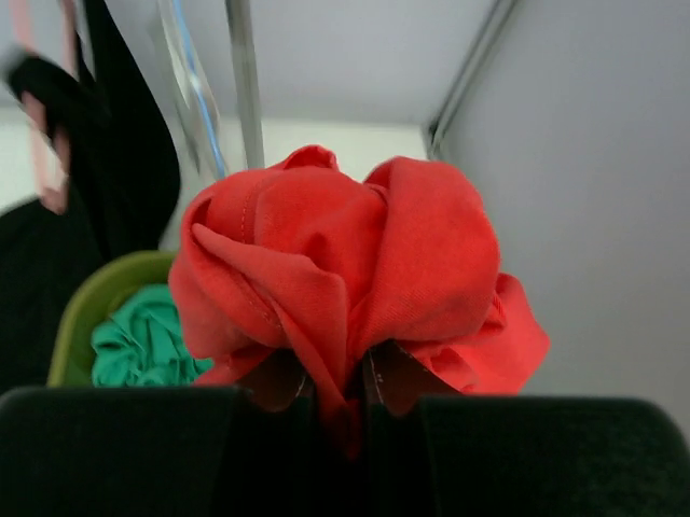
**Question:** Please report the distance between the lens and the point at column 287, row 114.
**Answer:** Somewhere near 68.8 centimetres.

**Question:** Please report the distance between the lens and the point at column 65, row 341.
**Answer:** Somewhere near 33.9 centimetres.

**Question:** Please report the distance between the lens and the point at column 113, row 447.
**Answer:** Somewhere near 3.2 centimetres.

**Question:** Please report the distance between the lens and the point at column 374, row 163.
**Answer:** Somewhere near 67.7 centimetres.

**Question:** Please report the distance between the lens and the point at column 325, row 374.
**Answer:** Somewhere near 8.5 centimetres.

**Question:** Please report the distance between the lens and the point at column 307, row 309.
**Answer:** Somewhere near 9.2 centimetres.

